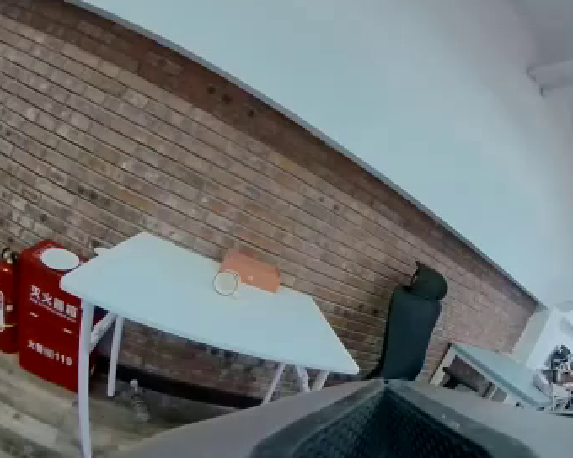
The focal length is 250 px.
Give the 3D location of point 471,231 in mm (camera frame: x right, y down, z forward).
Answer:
(1016, -7, 1172)

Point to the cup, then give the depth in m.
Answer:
[226, 280], 0.813 m

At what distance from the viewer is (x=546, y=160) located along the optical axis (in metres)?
1.21

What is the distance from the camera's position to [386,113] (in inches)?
39.33

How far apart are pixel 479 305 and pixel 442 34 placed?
1.81 metres

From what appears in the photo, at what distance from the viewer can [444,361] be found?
4.700ft

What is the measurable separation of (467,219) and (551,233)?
3.803 ft

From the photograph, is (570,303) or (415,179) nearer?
(415,179)

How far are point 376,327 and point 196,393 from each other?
1.02m

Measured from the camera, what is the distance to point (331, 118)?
969mm

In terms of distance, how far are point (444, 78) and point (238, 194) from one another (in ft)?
3.66

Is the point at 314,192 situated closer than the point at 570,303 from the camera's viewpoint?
Yes

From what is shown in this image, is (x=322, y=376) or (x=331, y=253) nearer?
(x=322, y=376)

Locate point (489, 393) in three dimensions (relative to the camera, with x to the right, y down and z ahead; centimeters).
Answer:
(185.4, 162.2, 161.1)

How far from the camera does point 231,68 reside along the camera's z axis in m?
0.89

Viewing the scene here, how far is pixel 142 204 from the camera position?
1.03 metres

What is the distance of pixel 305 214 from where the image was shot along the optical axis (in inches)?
45.33

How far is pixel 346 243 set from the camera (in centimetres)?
120.1
